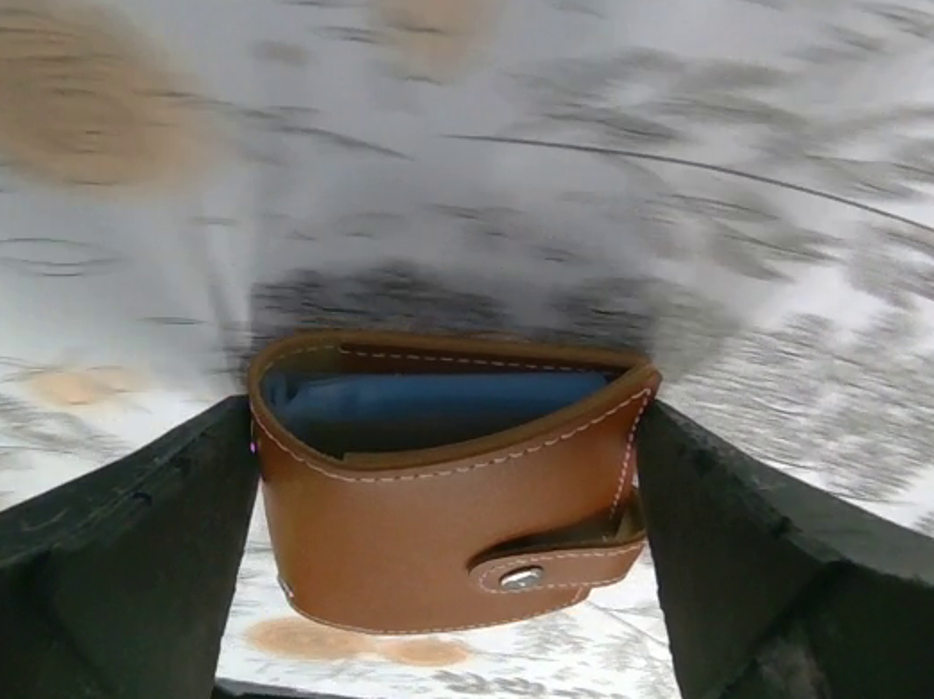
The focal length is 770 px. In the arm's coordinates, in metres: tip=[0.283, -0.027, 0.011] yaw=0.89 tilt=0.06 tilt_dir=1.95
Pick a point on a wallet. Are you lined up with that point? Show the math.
Wallet: at (443, 445)
Going straight down, the gripper lands at: (444, 411)
Gap right in the image ≈ -0.001 m
Gap up in the image ≈ 0.006 m (measured in the arm's xy plane; from this camera angle, the point appears below the landing spot)
Image right, in the arm's axes = (cos(yaw), sin(yaw)) = (cos(0.89), sin(0.89)) = (0.629, 0.777)
Image up, in the arm's axes = (-sin(yaw), cos(yaw)) = (-0.777, 0.629)
Move = gap right × image right + gap up × image up = -0.001 × (0.629, 0.777) + 0.006 × (-0.777, 0.629) = (-0.005, 0.003) m
New position = tip + move = (0.283, -0.027) + (-0.005, 0.003) = (0.278, -0.024) m
Length of the move = √((-0.005)² + 0.003²) = 0.006 m
Lined up (within 0.02 m)? 0.006 < 0.02, so yes
